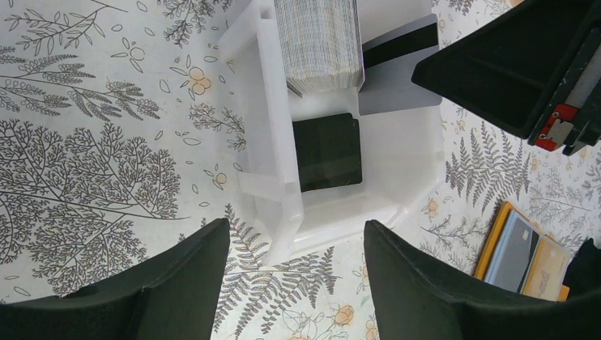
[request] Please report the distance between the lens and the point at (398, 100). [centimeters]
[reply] Around 22.8 centimeters
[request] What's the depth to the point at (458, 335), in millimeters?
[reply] Around 61 millimeters
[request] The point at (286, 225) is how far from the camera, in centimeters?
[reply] Around 18.8 centimeters
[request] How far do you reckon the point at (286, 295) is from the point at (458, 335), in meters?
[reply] Around 0.223 meters
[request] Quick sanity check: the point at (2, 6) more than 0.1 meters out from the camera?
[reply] Yes
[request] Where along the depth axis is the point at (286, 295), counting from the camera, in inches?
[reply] Around 10.6 inches
